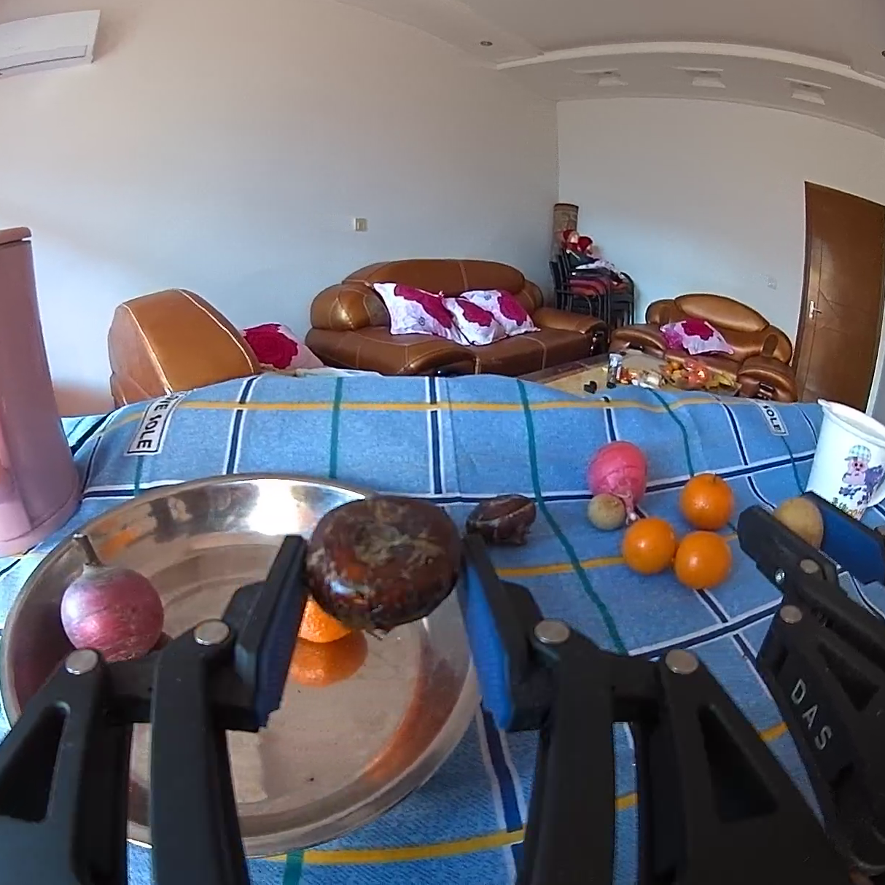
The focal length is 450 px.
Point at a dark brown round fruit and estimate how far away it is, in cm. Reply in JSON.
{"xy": [384, 557], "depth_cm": 10.1}
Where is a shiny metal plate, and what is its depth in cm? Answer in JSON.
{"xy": [348, 748], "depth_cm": 15.0}
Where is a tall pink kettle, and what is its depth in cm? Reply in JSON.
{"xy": [31, 485], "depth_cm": 25.2}
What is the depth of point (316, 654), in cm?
19.7
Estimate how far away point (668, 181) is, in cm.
300.0
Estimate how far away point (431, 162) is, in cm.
287.6
